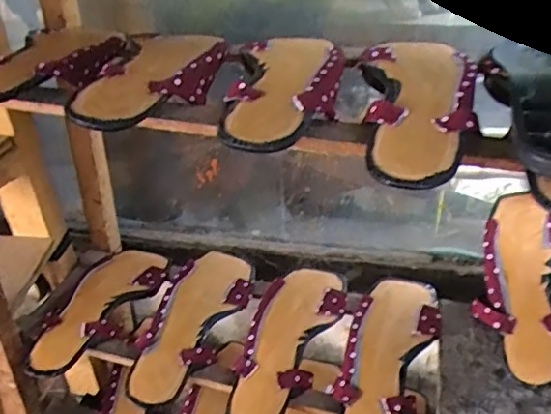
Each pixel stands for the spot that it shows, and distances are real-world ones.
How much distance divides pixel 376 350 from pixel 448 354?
3.17 inches

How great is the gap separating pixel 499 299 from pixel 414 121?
12.23 inches

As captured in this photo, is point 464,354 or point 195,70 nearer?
point 195,70

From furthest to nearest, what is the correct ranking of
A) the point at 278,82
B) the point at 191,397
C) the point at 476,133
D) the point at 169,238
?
the point at 169,238, the point at 191,397, the point at 278,82, the point at 476,133

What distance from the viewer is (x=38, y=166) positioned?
702 millimetres

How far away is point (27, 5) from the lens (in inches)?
31.34

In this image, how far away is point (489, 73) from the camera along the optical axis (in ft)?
1.534

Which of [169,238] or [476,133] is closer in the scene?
[476,133]

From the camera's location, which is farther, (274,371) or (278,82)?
(274,371)

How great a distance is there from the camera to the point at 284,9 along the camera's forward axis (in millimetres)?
1333

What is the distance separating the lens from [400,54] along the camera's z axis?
0.506 meters

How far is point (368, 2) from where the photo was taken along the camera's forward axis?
4.578 feet

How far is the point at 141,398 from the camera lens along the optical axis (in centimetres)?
57.2

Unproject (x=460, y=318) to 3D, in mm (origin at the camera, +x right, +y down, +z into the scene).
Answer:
(215, 130, 653)

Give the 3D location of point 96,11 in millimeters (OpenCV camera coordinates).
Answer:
(-264, -288, 826)

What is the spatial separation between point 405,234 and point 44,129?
20.52 inches

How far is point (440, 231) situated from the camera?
0.759 metres

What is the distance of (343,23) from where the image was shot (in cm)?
141.4

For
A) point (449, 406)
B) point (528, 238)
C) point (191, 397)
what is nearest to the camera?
point (449, 406)

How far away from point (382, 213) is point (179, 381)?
0.351 m

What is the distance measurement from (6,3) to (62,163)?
234 mm

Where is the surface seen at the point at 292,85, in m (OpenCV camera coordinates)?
(0.014, -0.101, 0.466)

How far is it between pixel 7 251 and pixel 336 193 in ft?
1.459
